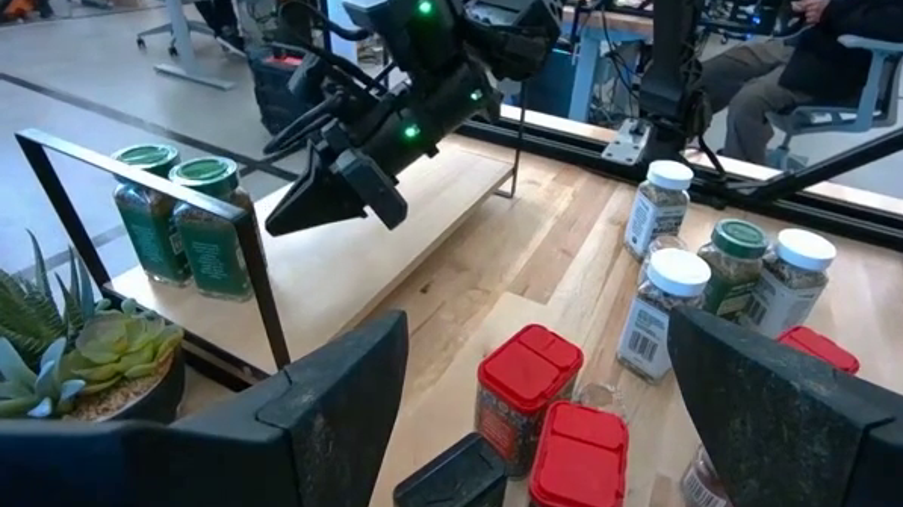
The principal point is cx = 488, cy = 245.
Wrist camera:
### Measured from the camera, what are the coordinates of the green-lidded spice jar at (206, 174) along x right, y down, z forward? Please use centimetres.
(-19.7, -4.9, 34.1)

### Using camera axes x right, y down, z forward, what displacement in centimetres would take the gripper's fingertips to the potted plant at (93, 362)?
(-24.7, 5.1, 18.1)

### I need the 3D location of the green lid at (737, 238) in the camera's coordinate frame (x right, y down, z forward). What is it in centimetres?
(21.4, -0.6, 41.7)

